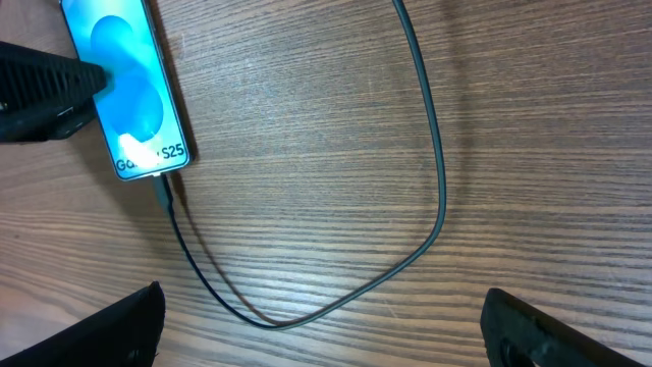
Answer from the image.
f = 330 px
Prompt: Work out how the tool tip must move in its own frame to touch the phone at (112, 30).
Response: 0.157 m left; 0.073 m up; 0.193 m forward

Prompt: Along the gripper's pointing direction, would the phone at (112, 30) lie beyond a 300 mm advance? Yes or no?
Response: no

